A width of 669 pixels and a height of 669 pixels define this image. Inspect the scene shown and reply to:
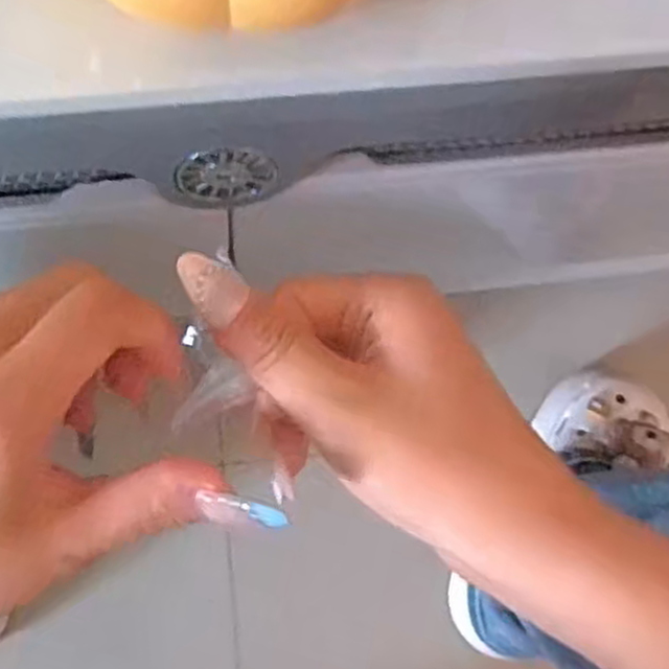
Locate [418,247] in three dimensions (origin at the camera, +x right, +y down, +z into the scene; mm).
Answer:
(79, -85, 787)

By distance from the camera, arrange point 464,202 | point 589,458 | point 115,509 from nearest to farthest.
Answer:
point 115,509 → point 589,458 → point 464,202

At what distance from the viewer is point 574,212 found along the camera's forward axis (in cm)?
77.2

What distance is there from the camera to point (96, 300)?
0.687ft

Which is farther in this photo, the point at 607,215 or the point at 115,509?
the point at 607,215

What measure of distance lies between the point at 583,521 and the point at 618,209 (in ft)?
1.99

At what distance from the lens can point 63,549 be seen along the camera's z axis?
0.708 ft

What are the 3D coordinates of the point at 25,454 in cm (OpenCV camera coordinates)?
(-7.5, 2.9, 19.8)

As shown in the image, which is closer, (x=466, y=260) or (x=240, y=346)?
(x=240, y=346)

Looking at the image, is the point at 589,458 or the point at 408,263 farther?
the point at 408,263

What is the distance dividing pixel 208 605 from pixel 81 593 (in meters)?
0.11

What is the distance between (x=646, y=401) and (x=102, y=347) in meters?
0.61

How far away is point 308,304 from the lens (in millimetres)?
249

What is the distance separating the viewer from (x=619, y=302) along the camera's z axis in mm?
904

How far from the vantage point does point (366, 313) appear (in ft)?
0.79

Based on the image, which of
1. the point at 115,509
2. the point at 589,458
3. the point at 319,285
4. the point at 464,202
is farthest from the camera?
the point at 464,202

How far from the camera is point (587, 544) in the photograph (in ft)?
0.72

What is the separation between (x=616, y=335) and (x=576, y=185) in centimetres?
22.3

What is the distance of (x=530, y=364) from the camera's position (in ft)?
3.23

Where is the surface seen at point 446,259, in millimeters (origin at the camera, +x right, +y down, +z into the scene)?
(107, -73, 796)

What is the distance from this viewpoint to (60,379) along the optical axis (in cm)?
20.2

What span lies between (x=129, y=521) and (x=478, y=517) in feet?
0.30
